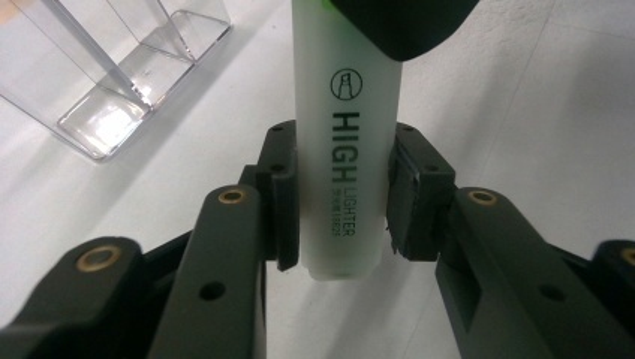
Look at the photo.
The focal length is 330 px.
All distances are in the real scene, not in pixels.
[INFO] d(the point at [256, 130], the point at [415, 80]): 9 cm
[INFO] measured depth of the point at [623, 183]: 13 cm
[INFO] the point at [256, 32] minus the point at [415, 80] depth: 4 cm
